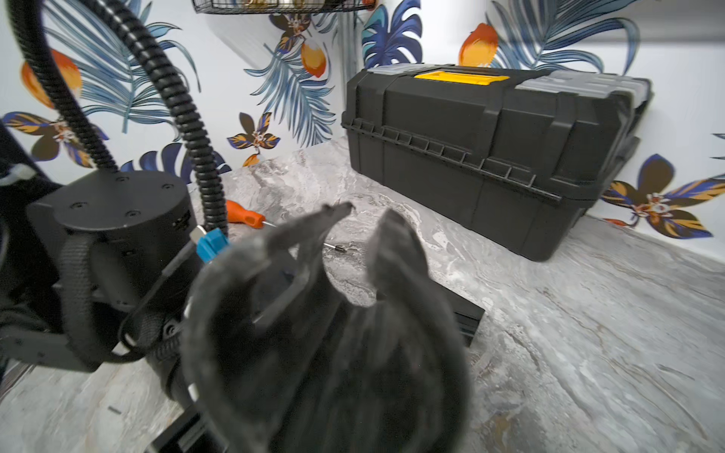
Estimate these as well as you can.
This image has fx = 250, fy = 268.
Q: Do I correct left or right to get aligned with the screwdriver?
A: My answer: left.
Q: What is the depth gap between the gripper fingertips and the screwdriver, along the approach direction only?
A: I'd say 31.8 cm.
